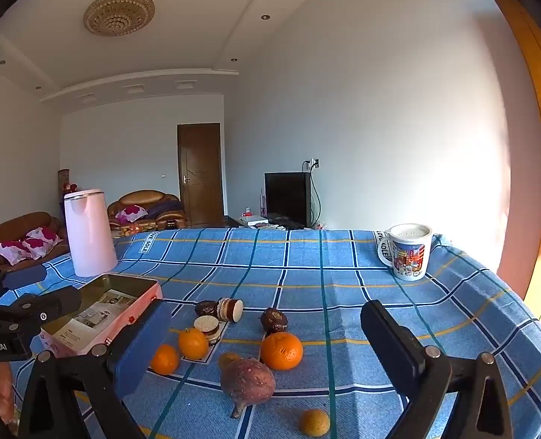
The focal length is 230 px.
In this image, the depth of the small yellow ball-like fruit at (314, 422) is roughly 13 cm.
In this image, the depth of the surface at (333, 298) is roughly 35 cm.
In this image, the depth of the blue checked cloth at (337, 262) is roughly 49 cm.
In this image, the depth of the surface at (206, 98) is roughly 412 cm.
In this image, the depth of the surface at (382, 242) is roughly 51 cm.
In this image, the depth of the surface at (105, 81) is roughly 250 cm.
